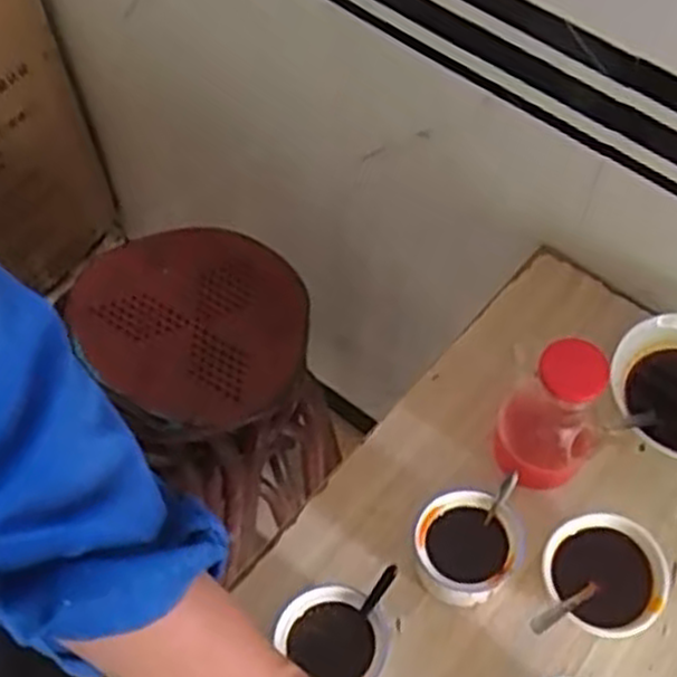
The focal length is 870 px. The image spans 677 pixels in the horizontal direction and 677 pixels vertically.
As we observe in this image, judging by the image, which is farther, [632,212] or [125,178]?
[125,178]

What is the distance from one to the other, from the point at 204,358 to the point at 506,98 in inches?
17.13

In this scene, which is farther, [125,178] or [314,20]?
[125,178]

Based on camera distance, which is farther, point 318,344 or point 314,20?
point 318,344

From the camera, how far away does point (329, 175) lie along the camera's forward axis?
1.149 metres

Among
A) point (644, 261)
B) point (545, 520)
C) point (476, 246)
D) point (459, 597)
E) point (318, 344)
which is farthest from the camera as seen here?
point (318, 344)

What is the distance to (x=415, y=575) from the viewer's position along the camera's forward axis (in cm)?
71.6

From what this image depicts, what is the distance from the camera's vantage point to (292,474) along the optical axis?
1142 millimetres

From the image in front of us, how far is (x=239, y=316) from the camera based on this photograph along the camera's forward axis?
1.024m

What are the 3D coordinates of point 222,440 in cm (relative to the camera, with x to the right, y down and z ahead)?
(-12.8, 11.5, 97.4)

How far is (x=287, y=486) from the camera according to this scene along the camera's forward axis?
114.9cm

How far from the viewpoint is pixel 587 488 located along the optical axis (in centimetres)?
75.6

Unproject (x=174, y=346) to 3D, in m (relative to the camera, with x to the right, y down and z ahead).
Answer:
(-0.184, 0.010, 0.997)

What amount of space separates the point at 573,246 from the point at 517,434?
254mm

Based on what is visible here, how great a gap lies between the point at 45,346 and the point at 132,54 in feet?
3.068

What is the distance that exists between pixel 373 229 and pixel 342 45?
30.0cm

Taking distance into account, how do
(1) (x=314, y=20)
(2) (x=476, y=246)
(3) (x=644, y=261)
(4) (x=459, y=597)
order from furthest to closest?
(2) (x=476, y=246) → (1) (x=314, y=20) → (3) (x=644, y=261) → (4) (x=459, y=597)

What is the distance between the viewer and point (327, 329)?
1426 mm

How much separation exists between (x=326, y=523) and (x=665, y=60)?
1.534ft

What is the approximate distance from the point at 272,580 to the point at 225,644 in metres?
0.243

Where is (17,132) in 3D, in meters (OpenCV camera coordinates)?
(-0.470, -0.301, 1.333)

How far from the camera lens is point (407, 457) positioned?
30.88 inches

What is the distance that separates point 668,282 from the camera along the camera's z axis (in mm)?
818
